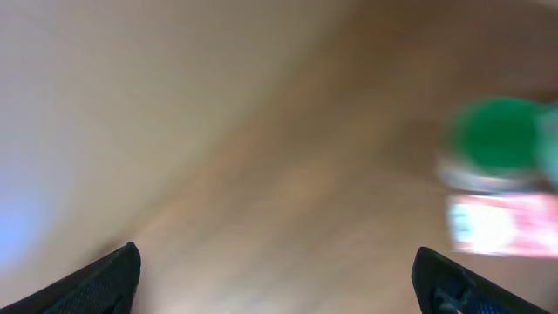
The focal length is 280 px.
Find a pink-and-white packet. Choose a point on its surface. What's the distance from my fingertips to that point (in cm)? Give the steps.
Where the fingertips would meet: at (275, 260), depth: about 9.5 cm
Pink-and-white packet: at (501, 221), depth: about 27.5 cm
Ahead = object depth - fingertip depth = 27.5 - 9.5 = 18.0 cm
Right of the fingertips: about 22.1 cm
Down from the fingertips: about 3.0 cm
Distance = sqrt(ahead^2 + right^2 + down^2) = sqrt(18.0^2 + 22.1^2 + 3.0^2) = 28.7 cm
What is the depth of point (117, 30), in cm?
28.7
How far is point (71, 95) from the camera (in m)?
0.300
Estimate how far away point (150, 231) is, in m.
0.463
